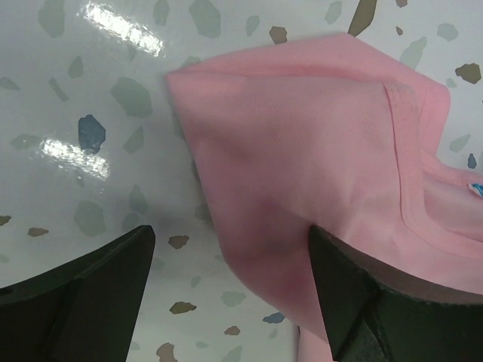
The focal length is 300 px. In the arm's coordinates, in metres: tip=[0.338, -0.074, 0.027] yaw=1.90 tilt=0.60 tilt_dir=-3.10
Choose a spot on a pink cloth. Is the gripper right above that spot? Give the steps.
Pink cloth: pixel (318, 131)
Where the gripper would land: (229, 229)
Gap right in the image ~ 0.042 m
Gap up in the image ~ 0.049 m
Image right, in the arm's axes = (cos(yaw), sin(yaw)) = (cos(1.90), sin(1.90)) = (-0.323, 0.946)
Image up, in the arm's axes = (-sin(yaw), cos(yaw)) = (-0.946, -0.323)
Move = gap right * image right + gap up * image up = 0.042 * (-0.323, 0.946) + 0.049 * (-0.946, -0.323) = (-0.060, 0.024) m
Goal = tip + move = (0.338, -0.074) + (-0.060, 0.024) = (0.278, -0.050) m
Distance to move = sqrt((-0.060)**2 + 0.024**2) = 0.065 m
Lined up (within 0.02 m)? 0.065 >= 0.02, so no
